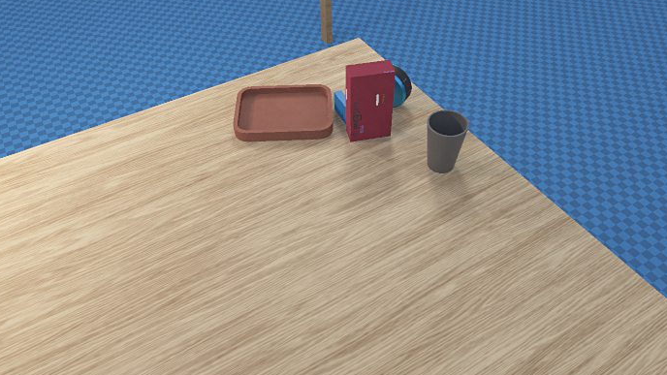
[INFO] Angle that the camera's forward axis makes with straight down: 43 degrees
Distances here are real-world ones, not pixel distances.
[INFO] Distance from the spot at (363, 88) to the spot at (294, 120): 18.3 cm
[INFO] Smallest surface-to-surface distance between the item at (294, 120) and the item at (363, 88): 2.6 cm
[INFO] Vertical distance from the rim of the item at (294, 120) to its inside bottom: 1.4 cm
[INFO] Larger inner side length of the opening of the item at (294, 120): 17.7 cm
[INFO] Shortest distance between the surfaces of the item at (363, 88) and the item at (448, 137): 8.2 cm
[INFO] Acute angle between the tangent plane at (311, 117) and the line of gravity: 90 degrees
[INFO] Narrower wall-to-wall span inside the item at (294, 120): 13.2 cm
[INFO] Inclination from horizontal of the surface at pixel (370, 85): 90 degrees
